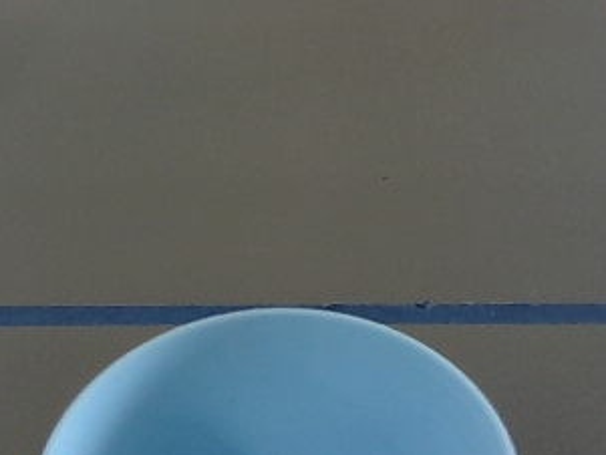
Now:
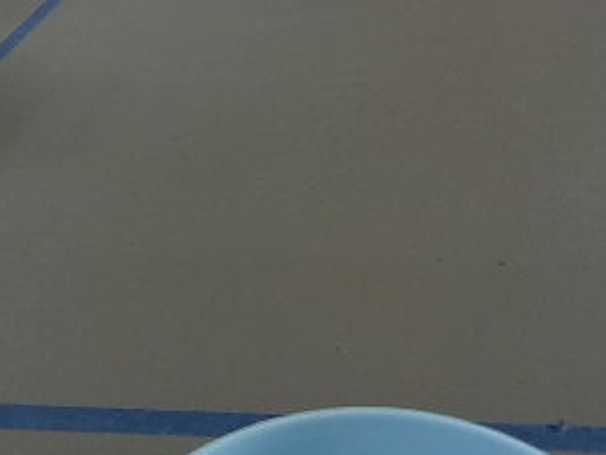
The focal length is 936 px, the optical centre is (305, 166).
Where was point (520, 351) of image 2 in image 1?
[397, 248]
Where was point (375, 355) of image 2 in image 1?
[276, 256]
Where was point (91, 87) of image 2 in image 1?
[17, 31]
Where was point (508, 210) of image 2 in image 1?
[394, 133]
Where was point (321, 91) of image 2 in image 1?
[231, 31]
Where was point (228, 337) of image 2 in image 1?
[150, 246]
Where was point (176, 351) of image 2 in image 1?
[104, 258]
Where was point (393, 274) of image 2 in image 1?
[293, 190]
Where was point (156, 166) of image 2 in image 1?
[80, 102]
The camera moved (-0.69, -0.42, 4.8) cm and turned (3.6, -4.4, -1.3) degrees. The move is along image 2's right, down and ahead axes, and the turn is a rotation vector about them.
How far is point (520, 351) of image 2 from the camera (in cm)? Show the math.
In image 1: (397, 248)
Lens distortion: small
Corrected for the turn = (397, 248) rotated by (-3.6, 4.4, 1.3) degrees = (469, 312)
Parallax in x = 469 - 520 = -51 px
Pixels from centre = 469 - 305 = 164 px
Depth = (focal length · move right - pixels from centre · move ahead) / parallax = (936 · (-0.69) - 164 · 4.8) / (-51) = (-645.84 - 787.2) / (-51) = -1433.04 / (-51) = 28.1 cm
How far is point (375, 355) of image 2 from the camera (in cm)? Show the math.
In image 1: (276, 256)
Lens distortion: small
Corrected for the turn = (276, 256) rotated by (-3.6, 4.4, 1.3) degrees = (345, 316)
Parallax in y = 316 - 355 = -39 px
Pixels from centre = 316 - 166 = 150 px
Depth = (focal length · move down - pixels from centre · move ahead) / parallax = (936 · (-0.42) - 150 · 4.8) / (-39) = (-393.12 - 720) / (-39) = -1113.12 / (-39) = 28.5 cm
